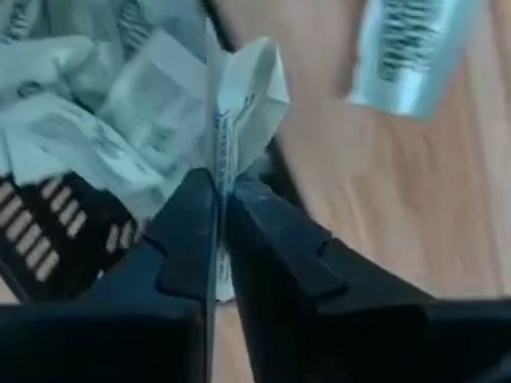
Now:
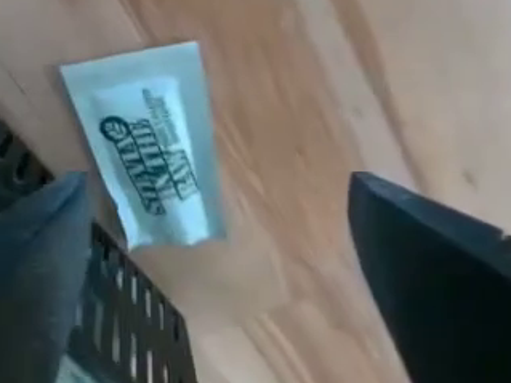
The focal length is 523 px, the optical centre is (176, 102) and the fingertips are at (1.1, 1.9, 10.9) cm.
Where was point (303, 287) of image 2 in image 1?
[385, 159]
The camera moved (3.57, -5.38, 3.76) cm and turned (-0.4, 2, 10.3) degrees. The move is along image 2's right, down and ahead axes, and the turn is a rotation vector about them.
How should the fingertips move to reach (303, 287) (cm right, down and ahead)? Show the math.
In image 1: (385, 159)
Lens distortion: small
Corrected for the turn = (385, 159) rotated by (0.4, -2, -10.3) degrees = (370, 118)
Disparity in y = 118 - 287 = -169 px
Pixels from centre = 118 - 102 = 16 px
Depth = (focal length × move down - pixels from centre × move ahead) / disparity = (523 × (-5.38) - 16 × 3.76) / (-169) = (-2813.74 - 60.16) / (-169) = -2873.9 / (-169) = 17.0 cm
Right of the camera = (x - centre x) × depth / focal length = (303 - 176) × 17.0 / 523 = 4.1 cm
Down from the camera = (y - centre y) × depth / focal length = (287 - 102) × 17.0 / 523 = 6.0 cm
Offset = (right, down, depth) - fingertips = (4.1, 6.0, 17.0) - (1.1, 1.9, 10.9) = (3.0, 4.1, 6.1) cm
Between the fingers? no
